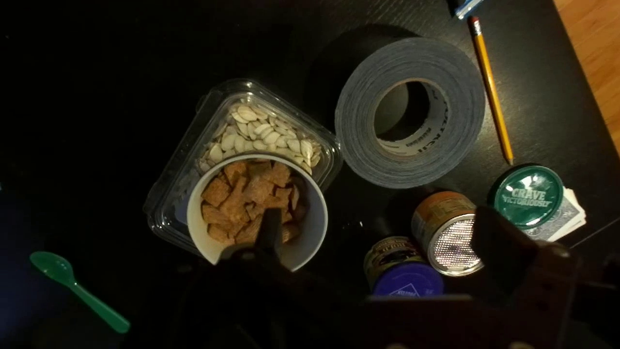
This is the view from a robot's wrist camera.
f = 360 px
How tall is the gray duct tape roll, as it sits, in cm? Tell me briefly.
It stands 5.1 centimetres high.
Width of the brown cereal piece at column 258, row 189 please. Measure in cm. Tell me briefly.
About 1.9 centimetres, judging by the image.
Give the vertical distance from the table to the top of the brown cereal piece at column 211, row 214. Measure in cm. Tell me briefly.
Its top is 12.4 centimetres up.
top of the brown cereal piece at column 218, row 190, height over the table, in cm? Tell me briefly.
It reaches 12.6 centimetres.
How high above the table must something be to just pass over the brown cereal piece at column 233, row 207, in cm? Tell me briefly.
It reaches 12.7 centimetres.
